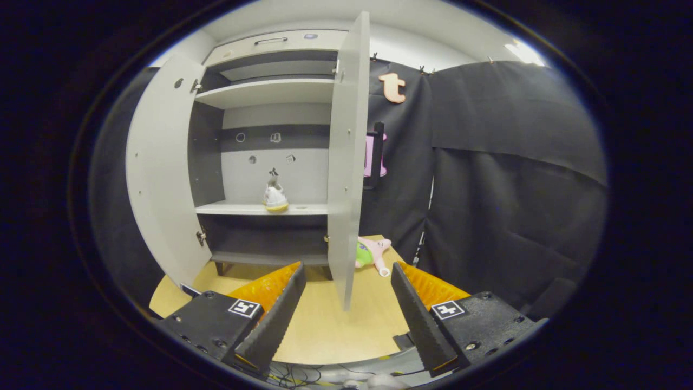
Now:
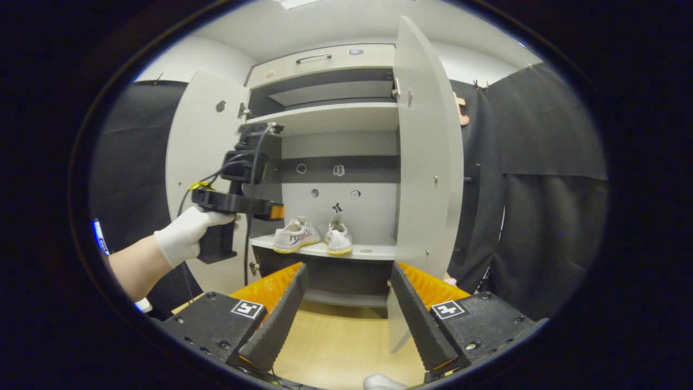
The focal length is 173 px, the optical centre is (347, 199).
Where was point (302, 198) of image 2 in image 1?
[240, 165]
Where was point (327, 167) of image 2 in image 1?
[265, 135]
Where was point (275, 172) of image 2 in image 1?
[215, 141]
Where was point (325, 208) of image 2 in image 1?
[262, 173]
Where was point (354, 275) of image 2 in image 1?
[293, 236]
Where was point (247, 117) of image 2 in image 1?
[197, 91]
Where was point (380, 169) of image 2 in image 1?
[315, 136]
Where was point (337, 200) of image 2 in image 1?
[273, 165]
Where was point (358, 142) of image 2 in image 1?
[294, 112]
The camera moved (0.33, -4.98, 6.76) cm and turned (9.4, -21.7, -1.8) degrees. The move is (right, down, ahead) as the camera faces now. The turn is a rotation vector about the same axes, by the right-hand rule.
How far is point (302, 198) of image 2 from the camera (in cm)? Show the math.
Same point in image 1: (240, 165)
Lens distortion: too large to triangulate
Depth: about 74.0 cm
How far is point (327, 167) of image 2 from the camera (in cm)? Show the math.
Same point in image 1: (265, 135)
Lens distortion: too large to triangulate
Depth: about 70.2 cm
